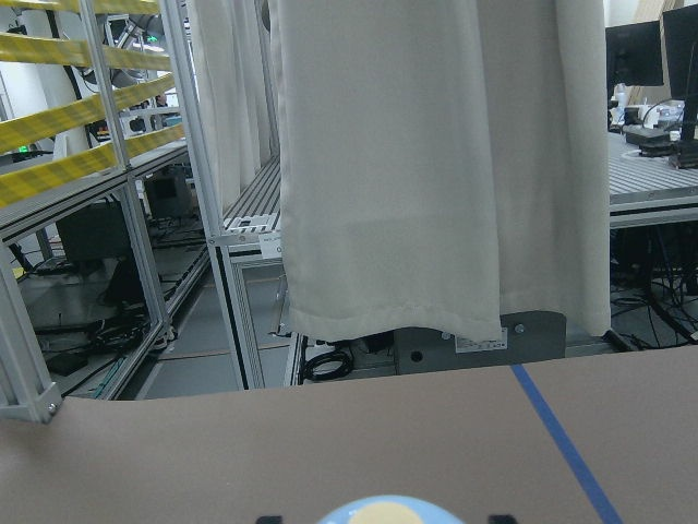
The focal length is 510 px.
[request] Which sits closer to the camera, the surface at (219, 463) or the surface at (72, 118), in this frame?
A: the surface at (72, 118) B: the surface at (219, 463)
[reply] B
[request] If I drew a straight line from the surface at (424, 405) to the surface at (148, 454), how long would it be?
A: 78.8 cm B: 20.4 cm C: 155.0 cm D: 40.1 cm
[reply] B
[request] Give me the depth of the surface at (128, 416).
A: 90.6 cm B: 27.3 cm C: 60.7 cm D: 40.7 cm
[reply] D
[request] Please compare the surface at (440, 82) and the surface at (412, 466) and say which is nearer to the camera.
A: the surface at (440, 82) B: the surface at (412, 466)
[reply] B
[request] Camera-to-surface at (148, 454) range?
A: 20.5 cm B: 36.3 cm C: 113.7 cm D: 64.2 cm
[reply] B
[request] Find the distance between the surface at (424, 405) and the camera.
A: 66.3 cm B: 38.3 cm C: 12.8 cm D: 22.1 cm
[reply] B
[request] What distance separates the surface at (72, 118) from the surface at (440, 82)?
A: 36.8 cm B: 18.7 cm C: 142.6 cm D: 72.4 cm
[reply] C
[request] How far apart, point to point, are the surface at (219, 463) and the surface at (412, 466)?
A: 13.2 cm B: 20.4 cm C: 31.7 cm
[reply] A
